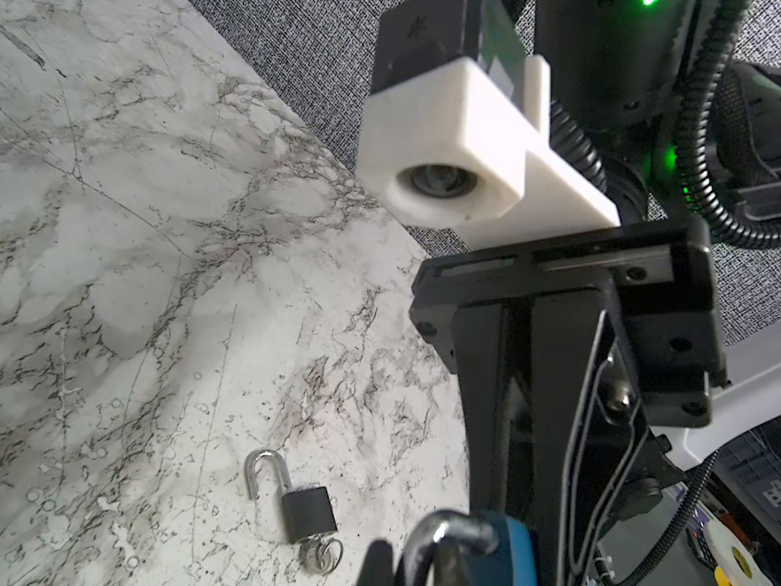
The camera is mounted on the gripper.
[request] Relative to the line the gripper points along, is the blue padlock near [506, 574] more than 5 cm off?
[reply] No.
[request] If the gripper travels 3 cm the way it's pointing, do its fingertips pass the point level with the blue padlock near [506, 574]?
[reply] Yes.
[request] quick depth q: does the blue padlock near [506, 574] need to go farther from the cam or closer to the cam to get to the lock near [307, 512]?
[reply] Farther.
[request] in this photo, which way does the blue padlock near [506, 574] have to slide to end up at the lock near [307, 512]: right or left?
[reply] Left.
